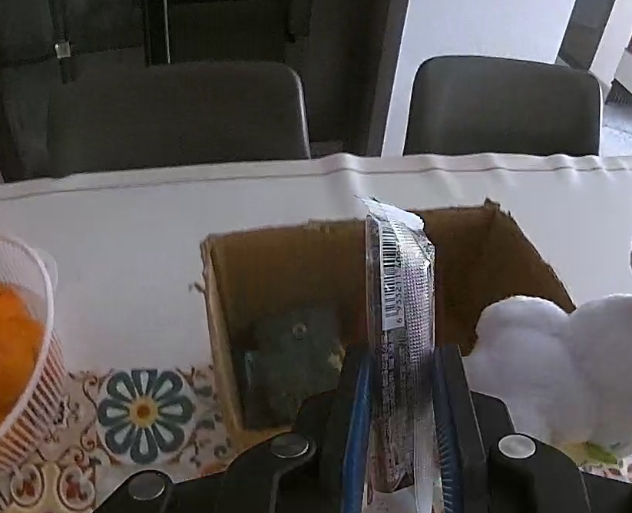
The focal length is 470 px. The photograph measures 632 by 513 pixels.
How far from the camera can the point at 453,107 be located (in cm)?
66.1

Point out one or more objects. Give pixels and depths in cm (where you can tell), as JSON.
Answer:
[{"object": "white plush", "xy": [584, 361], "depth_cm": 13.2}, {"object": "open cardboard box", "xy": [229, 322]}, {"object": "dark snack packet", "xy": [400, 299], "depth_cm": 11.1}, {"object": "dark green plush", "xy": [292, 353], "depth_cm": 35.4}]

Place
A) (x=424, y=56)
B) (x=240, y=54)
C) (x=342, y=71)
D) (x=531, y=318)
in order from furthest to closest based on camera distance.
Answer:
1. (x=240, y=54)
2. (x=342, y=71)
3. (x=424, y=56)
4. (x=531, y=318)

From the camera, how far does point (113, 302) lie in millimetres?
460

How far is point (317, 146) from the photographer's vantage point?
182.8 centimetres

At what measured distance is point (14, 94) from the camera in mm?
1347

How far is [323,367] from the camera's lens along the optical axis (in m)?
0.346

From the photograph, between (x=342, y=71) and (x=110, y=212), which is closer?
(x=110, y=212)

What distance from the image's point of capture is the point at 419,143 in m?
0.673

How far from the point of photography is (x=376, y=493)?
0.378 feet

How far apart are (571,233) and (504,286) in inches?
10.40

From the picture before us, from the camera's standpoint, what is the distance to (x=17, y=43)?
121.9 centimetres

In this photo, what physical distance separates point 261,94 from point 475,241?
1.161 feet

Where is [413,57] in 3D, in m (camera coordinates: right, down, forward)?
(0.291, -0.628, 1.371)

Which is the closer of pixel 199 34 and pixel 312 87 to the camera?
pixel 312 87

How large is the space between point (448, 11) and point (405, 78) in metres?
0.263

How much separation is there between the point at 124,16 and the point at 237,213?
1131mm

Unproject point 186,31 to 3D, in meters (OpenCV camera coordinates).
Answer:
(-0.831, -1.323, 2.553)
